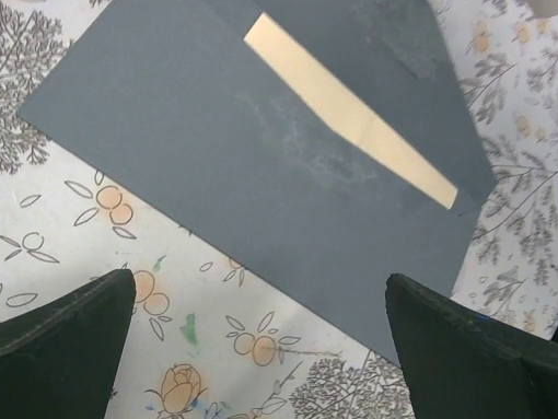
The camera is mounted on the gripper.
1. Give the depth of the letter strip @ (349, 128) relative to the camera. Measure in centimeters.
22.3 cm
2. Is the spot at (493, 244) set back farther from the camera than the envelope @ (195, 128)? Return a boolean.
true
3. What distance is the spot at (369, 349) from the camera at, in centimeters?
21.0 cm
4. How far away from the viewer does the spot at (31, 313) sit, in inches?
3.8 in
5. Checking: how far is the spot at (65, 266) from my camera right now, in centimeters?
15.4 cm
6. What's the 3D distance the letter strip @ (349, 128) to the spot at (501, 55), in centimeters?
14.7 cm
